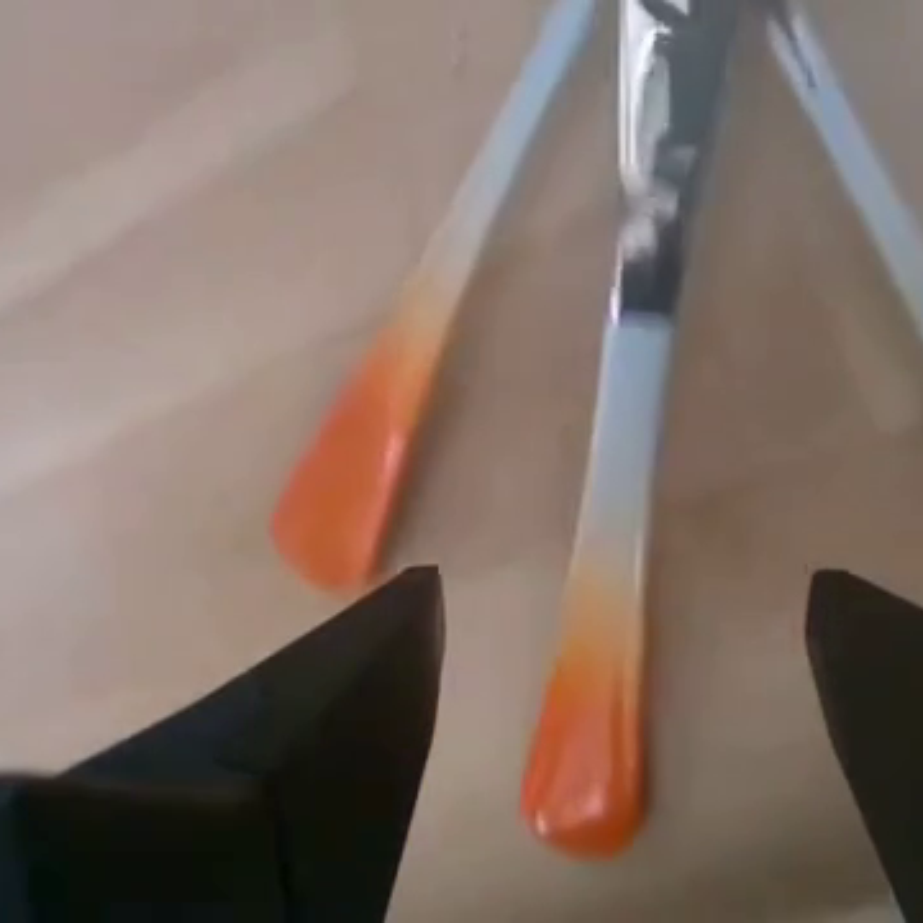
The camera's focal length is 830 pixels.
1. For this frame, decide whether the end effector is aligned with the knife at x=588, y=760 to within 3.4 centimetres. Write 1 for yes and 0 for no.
0
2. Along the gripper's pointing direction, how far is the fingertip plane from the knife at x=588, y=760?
About 0.021 metres
